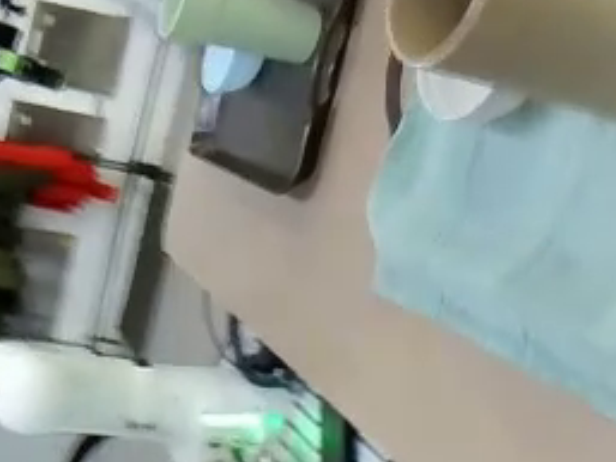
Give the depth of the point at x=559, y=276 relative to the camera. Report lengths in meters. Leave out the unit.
0.510

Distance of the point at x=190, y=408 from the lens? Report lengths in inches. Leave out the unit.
45.2

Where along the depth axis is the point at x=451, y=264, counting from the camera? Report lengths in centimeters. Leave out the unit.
60.7

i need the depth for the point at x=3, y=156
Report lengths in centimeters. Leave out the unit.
398.4

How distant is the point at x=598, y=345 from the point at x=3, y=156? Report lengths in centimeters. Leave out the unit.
389.4

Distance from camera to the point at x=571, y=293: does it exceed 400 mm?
Yes

